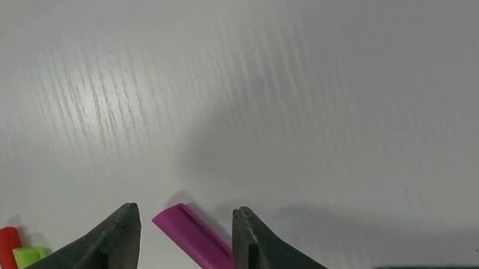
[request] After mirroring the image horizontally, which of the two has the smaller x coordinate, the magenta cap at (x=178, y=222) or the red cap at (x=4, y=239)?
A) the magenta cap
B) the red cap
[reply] A
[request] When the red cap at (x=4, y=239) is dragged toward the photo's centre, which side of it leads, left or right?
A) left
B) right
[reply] B
